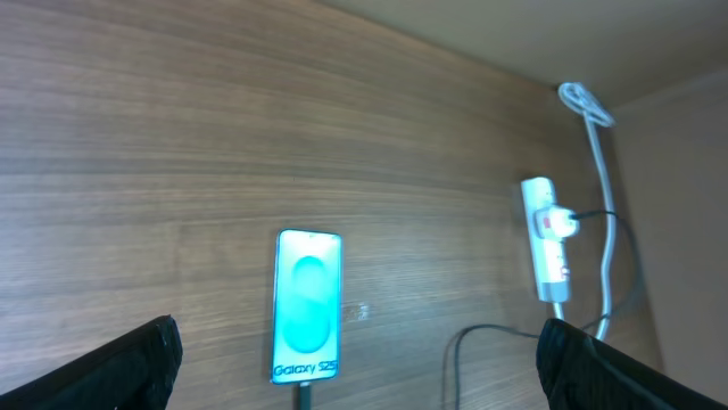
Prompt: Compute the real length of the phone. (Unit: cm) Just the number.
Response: 14.4

